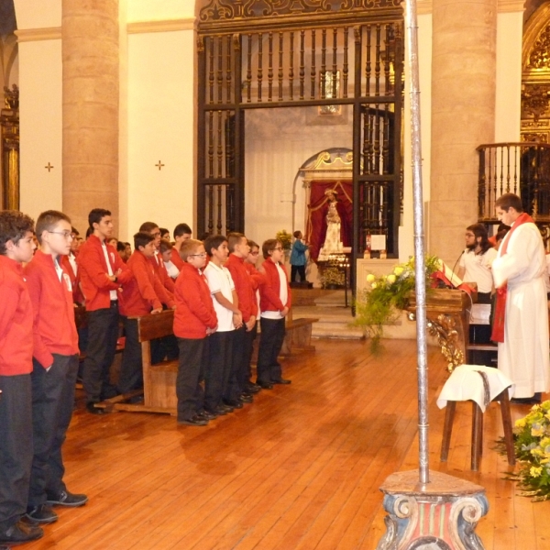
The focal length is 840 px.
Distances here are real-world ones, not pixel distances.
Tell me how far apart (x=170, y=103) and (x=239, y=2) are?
2.00 metres

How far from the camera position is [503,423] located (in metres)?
5.34

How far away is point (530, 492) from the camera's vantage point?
4.88 meters

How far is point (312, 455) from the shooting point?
5.92 metres

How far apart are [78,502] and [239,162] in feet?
31.2

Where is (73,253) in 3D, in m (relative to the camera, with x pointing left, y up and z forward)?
(2.22, 0.24, 9.26)

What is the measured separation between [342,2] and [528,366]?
8.08m

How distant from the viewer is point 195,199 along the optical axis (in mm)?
13617

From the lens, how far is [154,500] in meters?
4.87

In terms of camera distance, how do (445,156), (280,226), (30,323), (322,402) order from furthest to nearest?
(280,226)
(445,156)
(322,402)
(30,323)

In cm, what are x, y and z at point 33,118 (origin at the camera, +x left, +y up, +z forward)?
(400, 259, 1388)

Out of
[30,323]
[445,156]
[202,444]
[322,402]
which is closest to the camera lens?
[30,323]

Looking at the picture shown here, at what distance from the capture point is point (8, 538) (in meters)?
4.14

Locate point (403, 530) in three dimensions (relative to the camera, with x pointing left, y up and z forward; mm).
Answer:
(-499, -989, 3242)

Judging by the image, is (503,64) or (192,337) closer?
(192,337)

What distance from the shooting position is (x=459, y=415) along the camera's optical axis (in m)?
6.95

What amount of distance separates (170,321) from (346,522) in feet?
12.2

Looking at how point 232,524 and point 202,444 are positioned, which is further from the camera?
point 202,444

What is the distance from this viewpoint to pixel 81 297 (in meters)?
8.97

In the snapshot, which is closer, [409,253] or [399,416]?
[399,416]

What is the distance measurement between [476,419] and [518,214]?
2.46 meters

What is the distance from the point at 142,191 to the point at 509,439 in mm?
9432

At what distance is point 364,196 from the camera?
43.2ft
